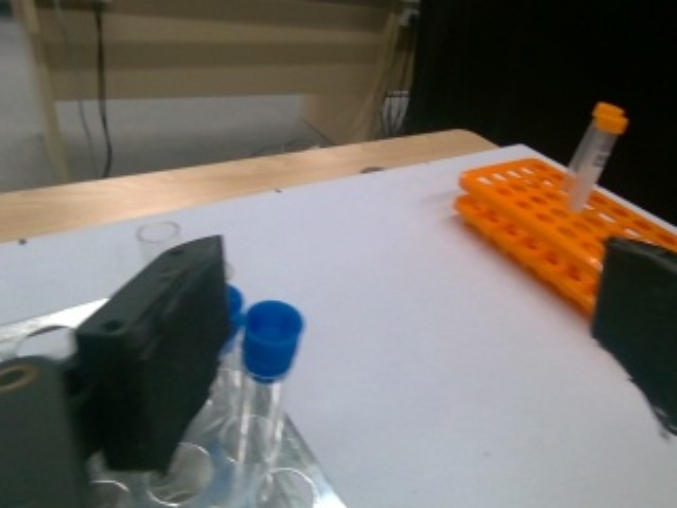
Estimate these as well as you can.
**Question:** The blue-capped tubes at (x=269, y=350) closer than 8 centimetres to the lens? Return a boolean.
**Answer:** false

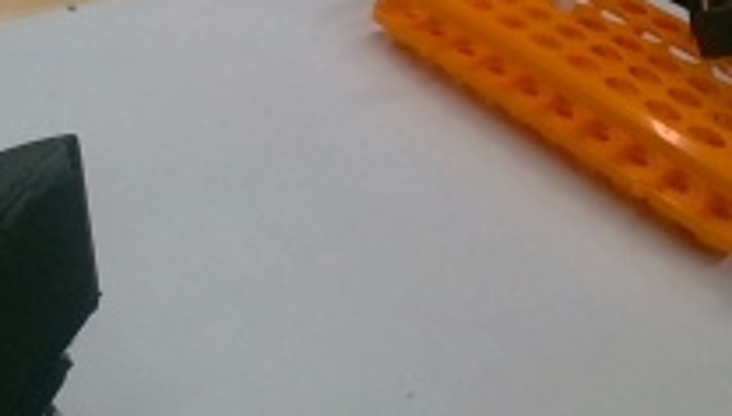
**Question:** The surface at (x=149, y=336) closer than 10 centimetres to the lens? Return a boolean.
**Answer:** false

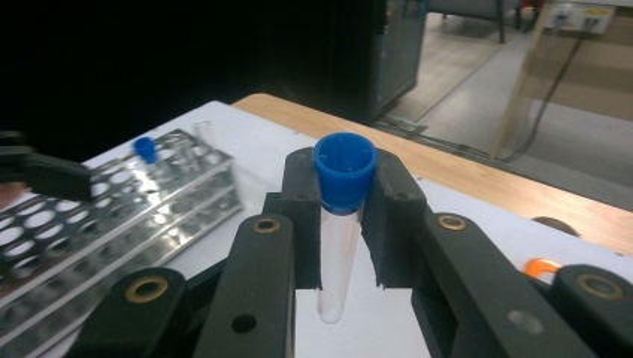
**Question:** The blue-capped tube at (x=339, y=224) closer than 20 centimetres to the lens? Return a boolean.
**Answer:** true

